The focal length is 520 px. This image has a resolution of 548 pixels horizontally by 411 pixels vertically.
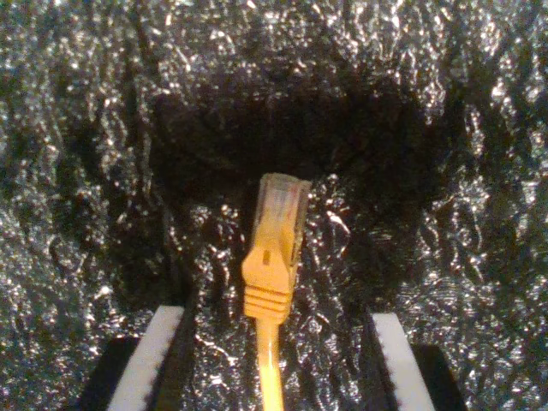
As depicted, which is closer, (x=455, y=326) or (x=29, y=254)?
(x=29, y=254)

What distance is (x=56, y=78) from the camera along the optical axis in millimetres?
116

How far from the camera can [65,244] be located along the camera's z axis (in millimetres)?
132

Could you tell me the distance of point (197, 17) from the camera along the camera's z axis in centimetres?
11.5

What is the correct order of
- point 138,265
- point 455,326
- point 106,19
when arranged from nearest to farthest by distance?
point 106,19 < point 138,265 < point 455,326

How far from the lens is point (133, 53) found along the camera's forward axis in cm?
11.6

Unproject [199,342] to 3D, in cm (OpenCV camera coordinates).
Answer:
(-2.3, 3.9, 14.9)

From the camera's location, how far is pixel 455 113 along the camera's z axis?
0.13 meters

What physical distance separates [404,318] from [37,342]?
103 mm

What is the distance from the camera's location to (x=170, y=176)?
5.03 inches

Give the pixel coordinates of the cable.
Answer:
[272,257]

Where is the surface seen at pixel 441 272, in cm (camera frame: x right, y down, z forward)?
(4.5, 1.9, 14.8)

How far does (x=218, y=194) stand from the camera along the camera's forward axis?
131 mm

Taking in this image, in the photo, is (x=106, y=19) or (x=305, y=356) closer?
(x=106, y=19)

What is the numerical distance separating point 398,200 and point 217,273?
52 millimetres

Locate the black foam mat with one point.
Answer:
[445, 128]

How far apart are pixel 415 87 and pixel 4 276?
113mm

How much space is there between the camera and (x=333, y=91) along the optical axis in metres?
0.12

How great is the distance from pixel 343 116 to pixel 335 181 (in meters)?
0.02
